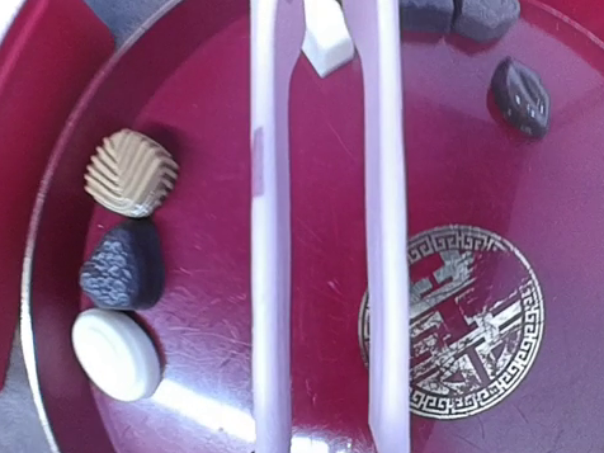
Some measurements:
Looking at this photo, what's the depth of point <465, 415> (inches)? 5.5 in
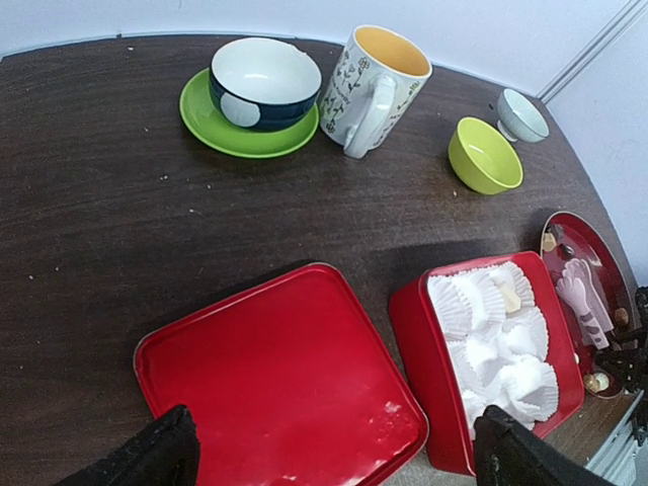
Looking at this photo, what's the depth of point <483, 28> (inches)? 20.0 in
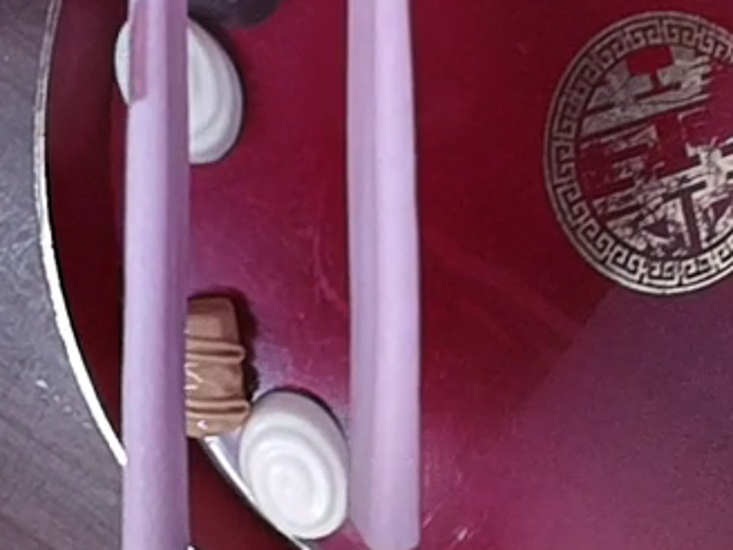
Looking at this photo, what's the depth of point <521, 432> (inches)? 7.5 in
